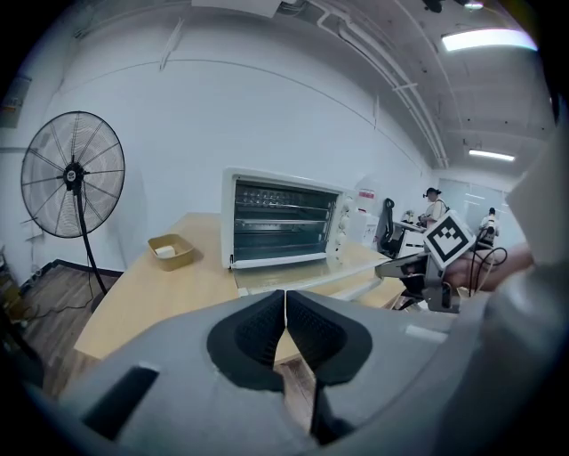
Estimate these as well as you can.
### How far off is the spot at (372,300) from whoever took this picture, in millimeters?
About 294 mm.

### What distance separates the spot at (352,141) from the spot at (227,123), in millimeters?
About 1408 mm.

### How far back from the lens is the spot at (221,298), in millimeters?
About 255 mm.

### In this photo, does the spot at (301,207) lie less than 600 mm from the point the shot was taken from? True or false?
True.

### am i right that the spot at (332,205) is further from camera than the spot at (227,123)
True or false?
False.

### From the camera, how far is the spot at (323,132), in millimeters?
About 1223 mm.

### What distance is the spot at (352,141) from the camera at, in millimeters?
About 1386 mm.

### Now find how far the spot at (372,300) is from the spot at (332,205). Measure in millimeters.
About 312 mm.

